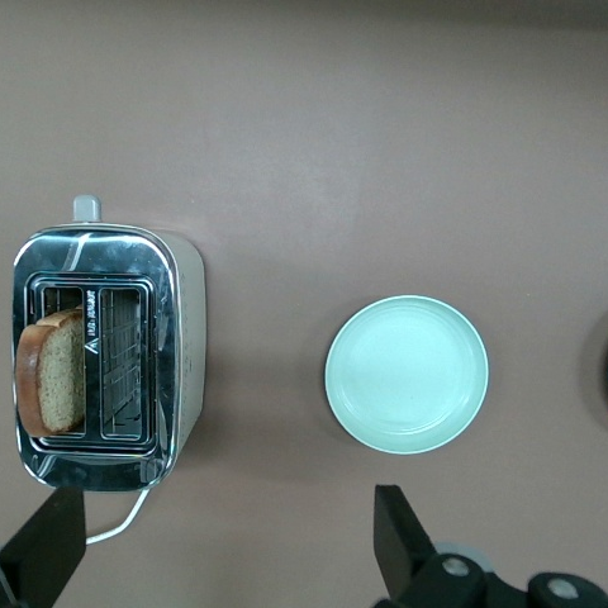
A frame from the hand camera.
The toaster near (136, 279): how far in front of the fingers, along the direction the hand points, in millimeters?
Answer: ~274mm.
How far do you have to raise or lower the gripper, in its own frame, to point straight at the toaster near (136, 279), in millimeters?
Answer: 65mm up.
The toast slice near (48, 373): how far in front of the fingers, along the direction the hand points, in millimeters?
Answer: ~249mm.
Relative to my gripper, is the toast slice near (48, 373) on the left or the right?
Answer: Left.
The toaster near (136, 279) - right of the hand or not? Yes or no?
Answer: No.
